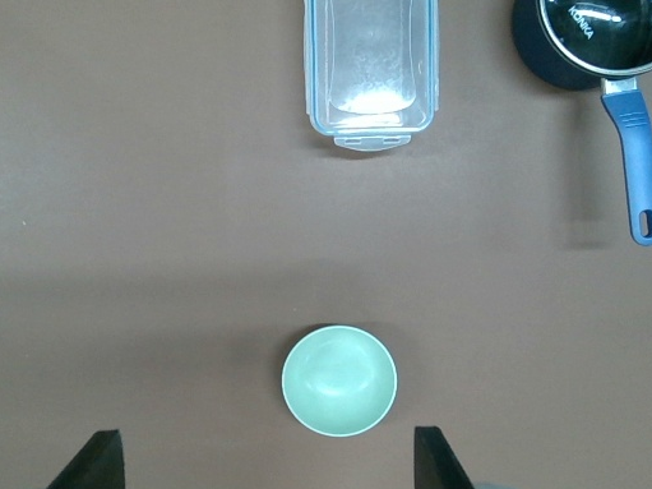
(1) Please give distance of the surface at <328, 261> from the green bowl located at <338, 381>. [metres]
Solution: 0.154 m.
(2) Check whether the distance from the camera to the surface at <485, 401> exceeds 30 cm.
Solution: Yes.
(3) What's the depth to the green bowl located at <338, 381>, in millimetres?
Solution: 626 mm.
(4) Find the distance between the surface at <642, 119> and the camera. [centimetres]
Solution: 52.6 cm.
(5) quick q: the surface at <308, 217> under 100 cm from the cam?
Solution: Yes.
